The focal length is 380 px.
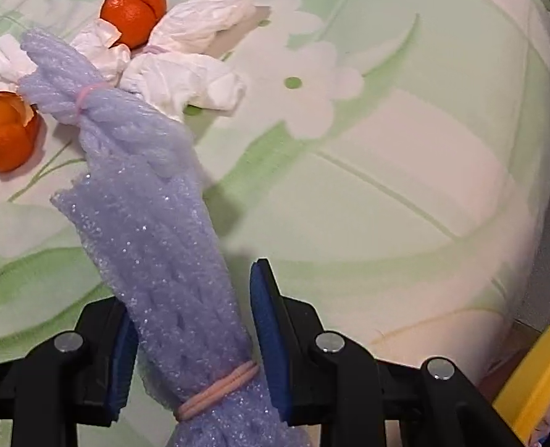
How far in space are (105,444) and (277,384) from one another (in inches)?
4.55

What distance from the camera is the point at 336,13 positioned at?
21.5 cm

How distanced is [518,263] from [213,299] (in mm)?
167

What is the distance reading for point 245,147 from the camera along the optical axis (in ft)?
0.600

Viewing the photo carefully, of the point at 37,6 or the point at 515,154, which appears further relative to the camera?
the point at 37,6

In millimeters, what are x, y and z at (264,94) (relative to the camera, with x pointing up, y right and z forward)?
(68, -4, 194)

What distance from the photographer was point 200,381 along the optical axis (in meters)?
0.098

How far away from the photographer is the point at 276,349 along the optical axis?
0.280 ft

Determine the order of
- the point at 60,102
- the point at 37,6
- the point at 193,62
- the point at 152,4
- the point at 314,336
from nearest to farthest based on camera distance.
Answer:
1. the point at 314,336
2. the point at 60,102
3. the point at 193,62
4. the point at 152,4
5. the point at 37,6

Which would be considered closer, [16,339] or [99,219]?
[99,219]

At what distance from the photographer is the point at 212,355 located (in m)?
0.100

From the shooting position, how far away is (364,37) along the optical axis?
0.200m

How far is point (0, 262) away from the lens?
0.181m

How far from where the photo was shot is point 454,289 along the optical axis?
15.5 cm

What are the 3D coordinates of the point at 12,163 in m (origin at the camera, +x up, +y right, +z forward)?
(0.036, -0.171, 0.204)

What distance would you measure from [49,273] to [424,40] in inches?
9.77

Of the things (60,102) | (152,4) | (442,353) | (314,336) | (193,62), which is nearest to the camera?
(314,336)

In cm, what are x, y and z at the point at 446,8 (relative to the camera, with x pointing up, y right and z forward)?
(13.1, 12.0, 20.1)

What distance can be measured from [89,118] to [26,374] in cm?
13.3

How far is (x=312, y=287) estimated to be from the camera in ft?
0.505

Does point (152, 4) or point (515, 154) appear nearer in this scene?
point (515, 154)

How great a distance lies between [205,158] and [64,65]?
0.098 meters

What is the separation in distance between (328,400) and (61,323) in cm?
14.5
